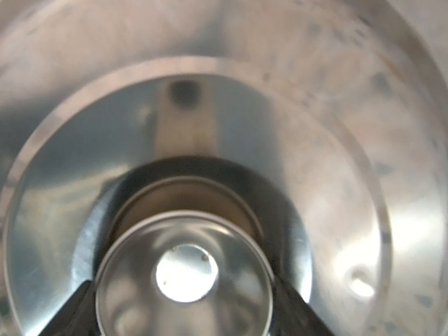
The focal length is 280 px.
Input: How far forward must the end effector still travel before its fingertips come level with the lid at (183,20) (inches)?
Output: about 1.8 in
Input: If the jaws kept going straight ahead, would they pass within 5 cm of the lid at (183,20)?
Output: no
